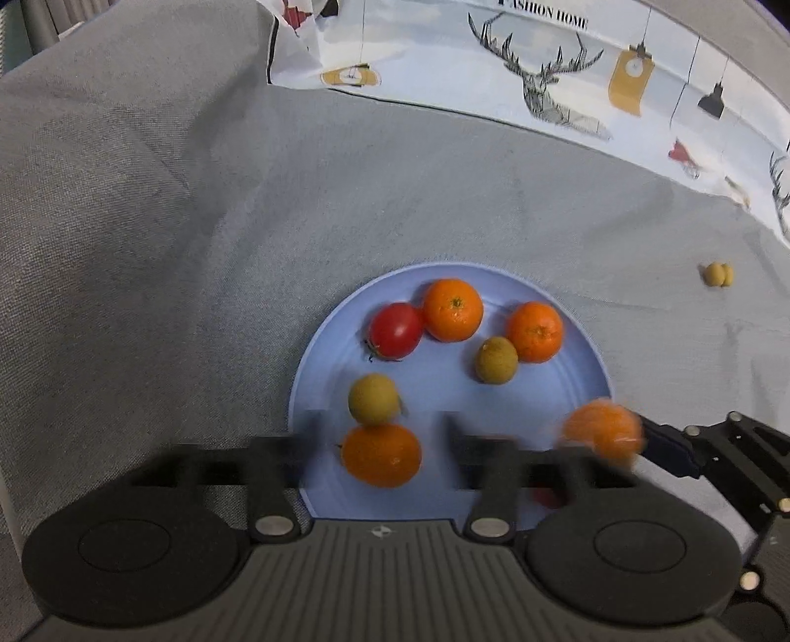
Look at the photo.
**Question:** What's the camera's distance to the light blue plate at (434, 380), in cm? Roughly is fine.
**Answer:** 21 centimetres

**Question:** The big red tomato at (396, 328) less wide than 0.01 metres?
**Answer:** No

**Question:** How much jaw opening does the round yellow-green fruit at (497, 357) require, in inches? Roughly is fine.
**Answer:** 1 inch

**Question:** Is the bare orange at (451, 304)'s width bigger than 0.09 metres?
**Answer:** No

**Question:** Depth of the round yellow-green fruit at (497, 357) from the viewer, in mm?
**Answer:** 203 millimetres

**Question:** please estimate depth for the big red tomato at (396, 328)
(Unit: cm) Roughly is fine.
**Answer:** 20 centimetres

